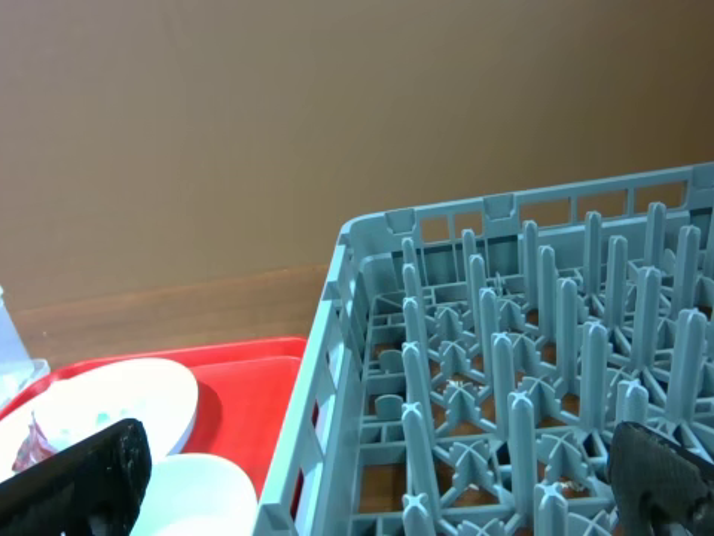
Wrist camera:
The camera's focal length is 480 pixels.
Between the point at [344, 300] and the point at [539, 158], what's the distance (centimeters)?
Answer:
That's roughly 31.9 centimeters.
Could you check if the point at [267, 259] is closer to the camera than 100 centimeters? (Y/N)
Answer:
Y
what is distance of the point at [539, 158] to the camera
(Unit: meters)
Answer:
It's roughly 0.548 meters from the lens.
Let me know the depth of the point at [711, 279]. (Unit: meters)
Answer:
0.416 meters from the camera.
